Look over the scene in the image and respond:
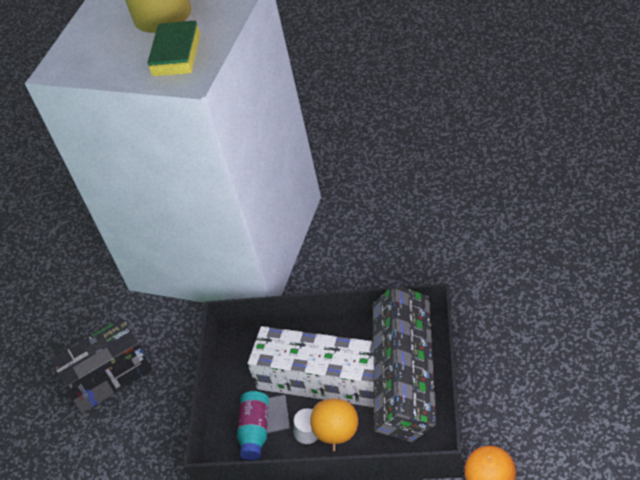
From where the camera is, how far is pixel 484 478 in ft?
4.37

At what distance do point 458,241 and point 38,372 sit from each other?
758 millimetres

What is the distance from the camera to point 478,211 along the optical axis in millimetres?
1725

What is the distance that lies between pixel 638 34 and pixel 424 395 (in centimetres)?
100.4

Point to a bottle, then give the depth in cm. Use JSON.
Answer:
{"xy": [252, 424], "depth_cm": 145.5}

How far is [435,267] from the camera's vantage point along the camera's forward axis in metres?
1.66

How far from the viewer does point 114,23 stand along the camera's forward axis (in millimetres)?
1432

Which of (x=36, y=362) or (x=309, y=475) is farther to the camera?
(x=36, y=362)

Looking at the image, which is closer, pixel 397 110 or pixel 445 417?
pixel 445 417

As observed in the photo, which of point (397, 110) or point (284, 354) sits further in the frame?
point (397, 110)

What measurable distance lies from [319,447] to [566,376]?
1.294ft

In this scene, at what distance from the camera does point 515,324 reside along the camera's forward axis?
5.109 ft

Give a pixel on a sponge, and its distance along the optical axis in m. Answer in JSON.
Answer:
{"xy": [174, 48], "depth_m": 1.326}

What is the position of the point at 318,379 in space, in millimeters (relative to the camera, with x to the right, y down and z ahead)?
(-2, 213, 1474)

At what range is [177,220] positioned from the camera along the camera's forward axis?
4.986ft

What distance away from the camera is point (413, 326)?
144.0 centimetres

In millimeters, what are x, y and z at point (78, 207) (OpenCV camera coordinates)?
(-475, -64, 1895)

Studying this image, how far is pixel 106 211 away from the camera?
1.56 metres

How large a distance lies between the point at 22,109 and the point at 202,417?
37.96 inches
